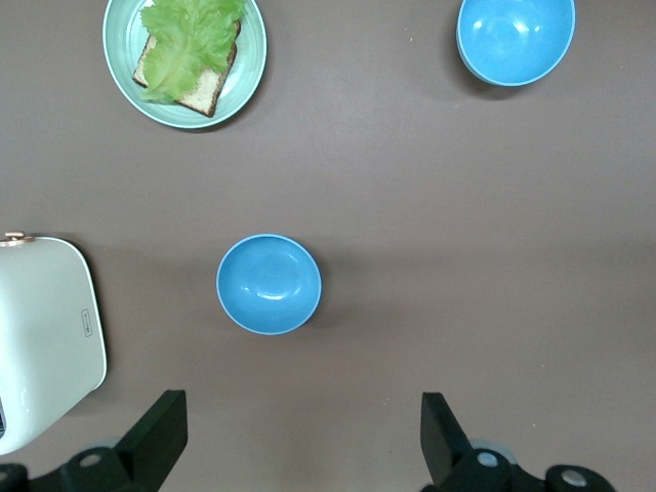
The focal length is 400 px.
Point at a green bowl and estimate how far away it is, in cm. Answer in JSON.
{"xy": [124, 31], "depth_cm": 48.9}
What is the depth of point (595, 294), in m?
0.57
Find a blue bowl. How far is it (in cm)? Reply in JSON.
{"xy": [268, 277], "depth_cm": 55.9}
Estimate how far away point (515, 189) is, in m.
0.54
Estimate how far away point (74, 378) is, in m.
0.50
